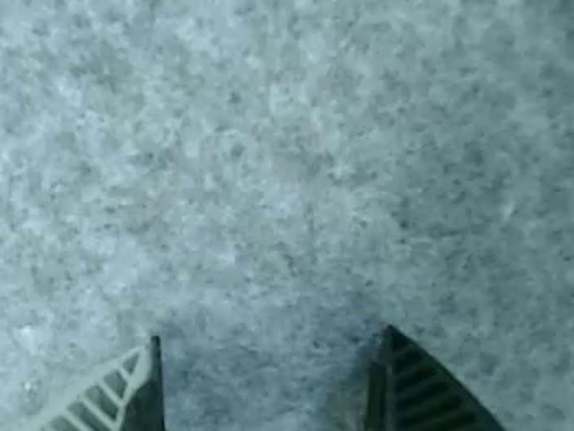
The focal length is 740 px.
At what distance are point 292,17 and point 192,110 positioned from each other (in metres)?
0.02

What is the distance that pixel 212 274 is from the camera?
11.9 cm

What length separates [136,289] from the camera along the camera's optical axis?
0.389 ft

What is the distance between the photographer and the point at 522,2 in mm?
111

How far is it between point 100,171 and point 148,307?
23 millimetres

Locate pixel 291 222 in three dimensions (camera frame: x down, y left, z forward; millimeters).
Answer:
(1, -1, 118)

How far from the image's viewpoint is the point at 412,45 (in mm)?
112

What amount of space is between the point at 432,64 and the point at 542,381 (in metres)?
0.06

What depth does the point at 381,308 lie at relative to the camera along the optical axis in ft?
0.40

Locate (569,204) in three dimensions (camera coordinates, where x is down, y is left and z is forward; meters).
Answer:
(-0.002, -0.044, 0.119)

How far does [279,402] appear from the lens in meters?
0.12

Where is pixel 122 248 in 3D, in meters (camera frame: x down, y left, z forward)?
(0.005, 0.026, 0.117)

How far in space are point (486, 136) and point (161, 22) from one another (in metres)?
0.05

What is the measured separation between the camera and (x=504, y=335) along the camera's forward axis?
0.405 ft

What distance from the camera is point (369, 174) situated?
11.6 cm

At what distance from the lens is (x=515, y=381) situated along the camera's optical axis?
0.12 metres

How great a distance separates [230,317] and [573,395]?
6.0 centimetres

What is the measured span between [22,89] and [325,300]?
5.7cm
